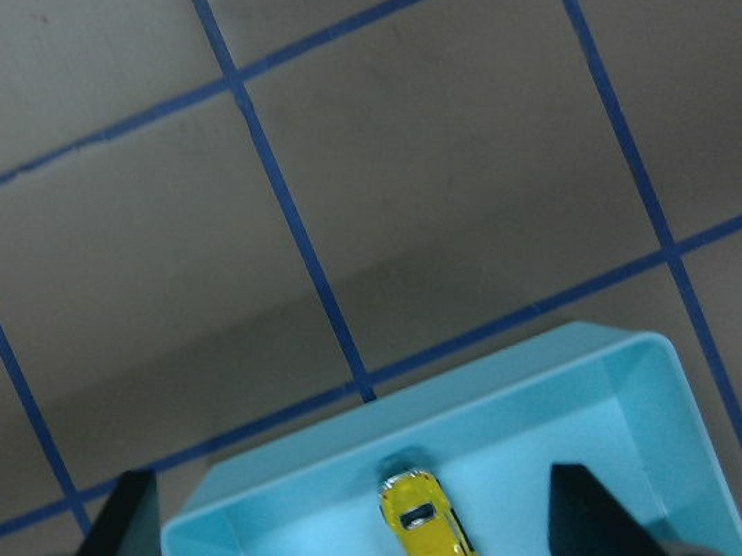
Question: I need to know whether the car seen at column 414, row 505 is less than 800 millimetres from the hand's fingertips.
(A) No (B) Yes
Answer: B

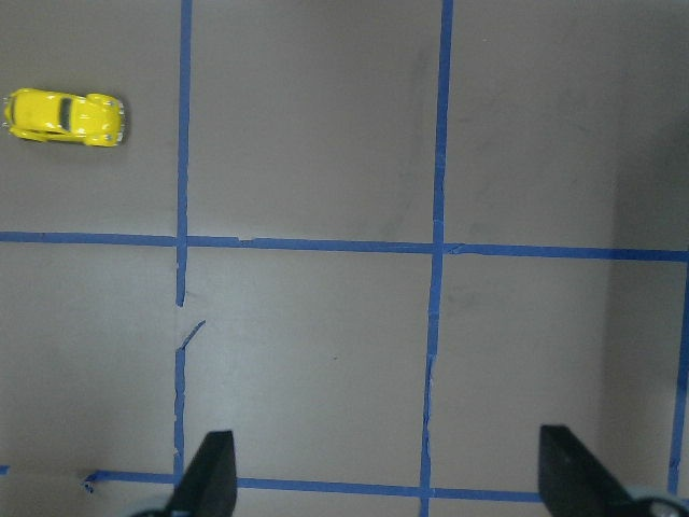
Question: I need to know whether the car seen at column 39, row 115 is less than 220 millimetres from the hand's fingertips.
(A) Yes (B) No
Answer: B

